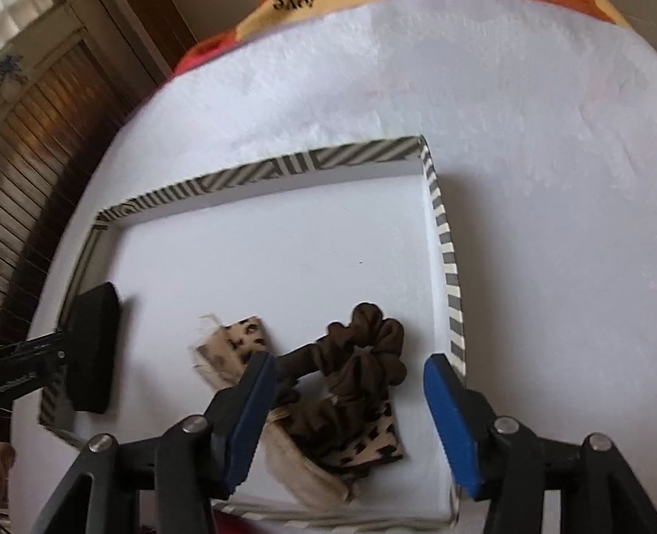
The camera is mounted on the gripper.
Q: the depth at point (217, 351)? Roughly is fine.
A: About 17 cm from the camera.
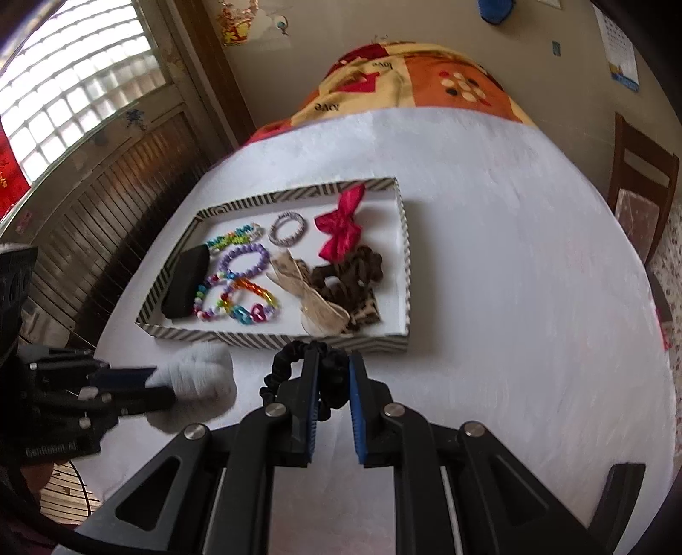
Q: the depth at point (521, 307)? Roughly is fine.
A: About 21 cm from the camera.
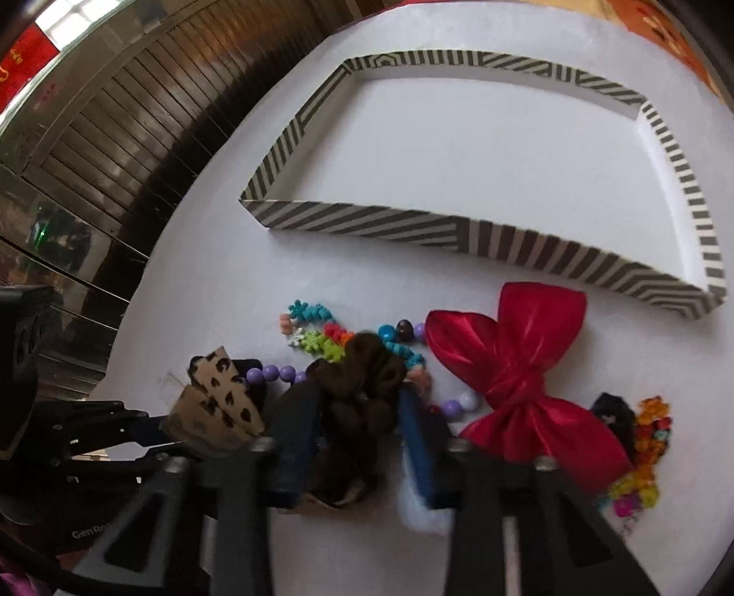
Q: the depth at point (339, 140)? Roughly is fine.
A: About 23 cm from the camera.
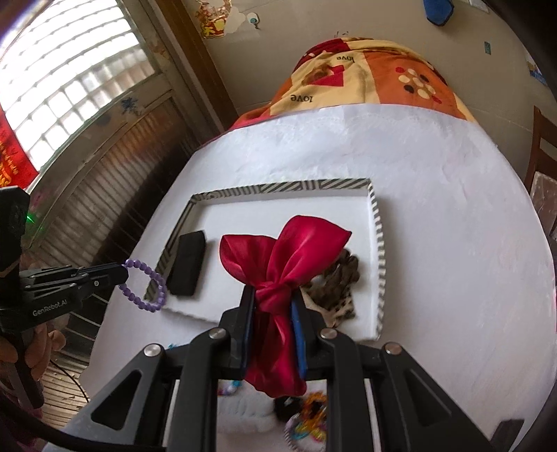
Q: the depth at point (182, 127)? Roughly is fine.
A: About 62 cm from the camera.
